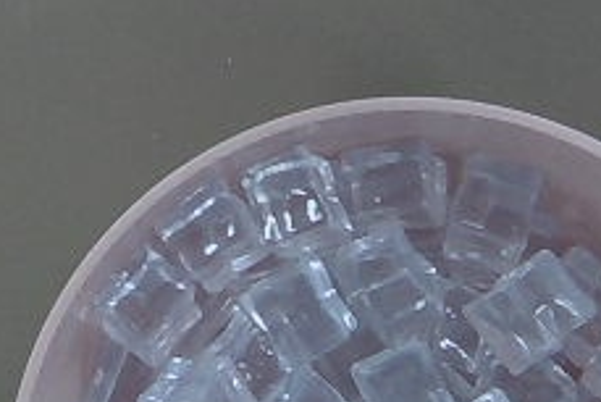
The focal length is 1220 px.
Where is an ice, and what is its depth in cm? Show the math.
Position in the image: (534, 306)
Edge pixels: (488, 348), (571, 279)
Apparent span = sqrt((571 - 488)^2 + (348 - 279)^2) = 108 px
Real span ≈ 2.9 cm
Distance from the camera = focal length * real span / apparent span = 1220 * 2.9 / 108 = 32.8 cm
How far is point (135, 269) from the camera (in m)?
0.32
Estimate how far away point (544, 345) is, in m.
0.33
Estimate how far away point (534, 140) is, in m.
0.30
